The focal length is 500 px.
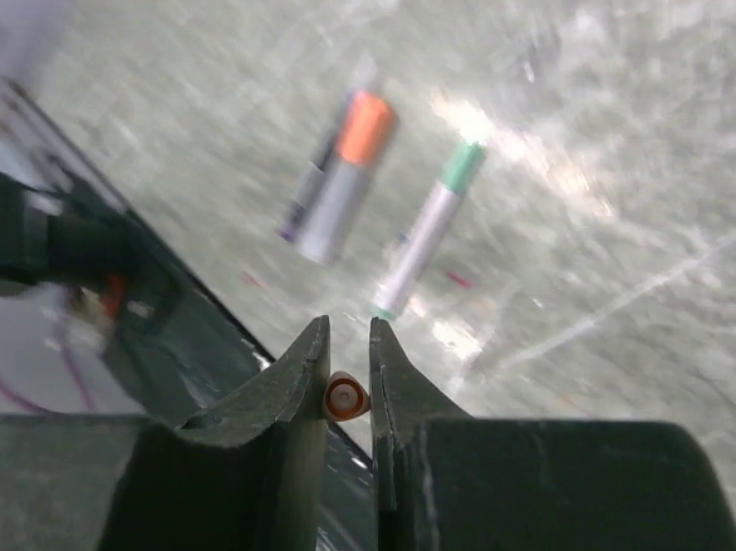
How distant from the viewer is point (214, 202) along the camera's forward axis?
0.41m

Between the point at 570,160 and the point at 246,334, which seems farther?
the point at 246,334

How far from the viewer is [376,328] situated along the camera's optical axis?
0.13 m

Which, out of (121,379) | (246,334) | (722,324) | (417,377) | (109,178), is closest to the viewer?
(417,377)

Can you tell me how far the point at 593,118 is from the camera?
0.27m

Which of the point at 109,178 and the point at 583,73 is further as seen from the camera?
the point at 109,178

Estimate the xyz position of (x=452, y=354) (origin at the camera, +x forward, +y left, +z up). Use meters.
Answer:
(0.303, -0.052, -0.048)

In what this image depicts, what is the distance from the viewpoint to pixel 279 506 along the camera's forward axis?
6.8 cm

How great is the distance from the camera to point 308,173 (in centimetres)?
36.3

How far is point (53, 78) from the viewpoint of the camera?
545mm

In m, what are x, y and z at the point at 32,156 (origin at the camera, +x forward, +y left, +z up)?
(0.554, 0.382, 0.136)

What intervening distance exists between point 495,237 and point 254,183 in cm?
19.8

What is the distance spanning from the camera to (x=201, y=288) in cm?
41.0

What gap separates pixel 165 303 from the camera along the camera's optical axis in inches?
16.66

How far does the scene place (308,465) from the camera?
95 mm

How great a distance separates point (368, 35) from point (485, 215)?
0.16 metres

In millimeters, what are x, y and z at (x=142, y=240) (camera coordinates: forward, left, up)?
(445, 204, 32)

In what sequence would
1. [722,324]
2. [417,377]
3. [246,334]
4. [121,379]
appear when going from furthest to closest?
[121,379] → [246,334] → [722,324] → [417,377]

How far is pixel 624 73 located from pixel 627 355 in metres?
0.15

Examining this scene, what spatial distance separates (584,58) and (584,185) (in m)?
0.07

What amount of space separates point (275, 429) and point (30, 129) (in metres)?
0.65

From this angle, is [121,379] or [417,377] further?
[121,379]

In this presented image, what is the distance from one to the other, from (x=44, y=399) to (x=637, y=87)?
583 millimetres
